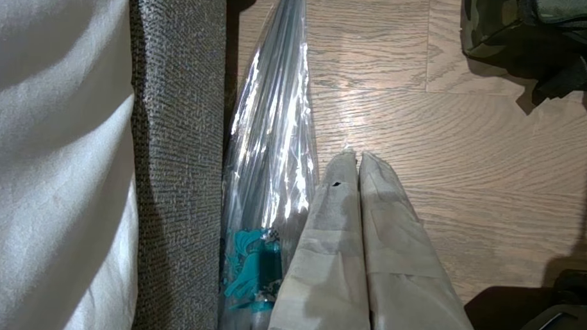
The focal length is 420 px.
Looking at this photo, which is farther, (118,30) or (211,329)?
(211,329)

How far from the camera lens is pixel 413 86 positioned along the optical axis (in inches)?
22.60

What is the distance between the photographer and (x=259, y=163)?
1.719 ft

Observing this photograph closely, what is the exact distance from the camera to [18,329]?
0.163 metres

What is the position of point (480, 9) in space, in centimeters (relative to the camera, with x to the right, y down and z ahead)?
(23.0, -19.2, 50.9)

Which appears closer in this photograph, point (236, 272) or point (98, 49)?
point (98, 49)

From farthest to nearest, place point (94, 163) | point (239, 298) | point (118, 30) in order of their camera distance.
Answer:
point (239, 298), point (118, 30), point (94, 163)

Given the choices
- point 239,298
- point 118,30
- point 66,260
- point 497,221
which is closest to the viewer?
point 66,260

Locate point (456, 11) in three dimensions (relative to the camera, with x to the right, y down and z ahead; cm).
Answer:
(22.5, -21.1, 57.1)

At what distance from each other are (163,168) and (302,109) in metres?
0.288

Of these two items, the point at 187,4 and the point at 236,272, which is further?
the point at 236,272

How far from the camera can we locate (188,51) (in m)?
0.347

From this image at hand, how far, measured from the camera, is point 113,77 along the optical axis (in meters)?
0.243

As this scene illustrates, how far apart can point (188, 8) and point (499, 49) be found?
1.231 ft

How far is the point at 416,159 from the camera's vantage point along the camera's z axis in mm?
570

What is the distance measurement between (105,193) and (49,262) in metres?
0.054

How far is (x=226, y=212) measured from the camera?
1.678ft

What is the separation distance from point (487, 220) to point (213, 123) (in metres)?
0.393

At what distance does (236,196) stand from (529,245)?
1.336 feet

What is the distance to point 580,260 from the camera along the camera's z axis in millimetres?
550

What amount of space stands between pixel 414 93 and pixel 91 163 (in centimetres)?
46.0

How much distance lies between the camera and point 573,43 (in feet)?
1.365

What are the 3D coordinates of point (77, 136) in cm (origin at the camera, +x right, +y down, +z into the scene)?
(-10.5, -1.4, 20.8)
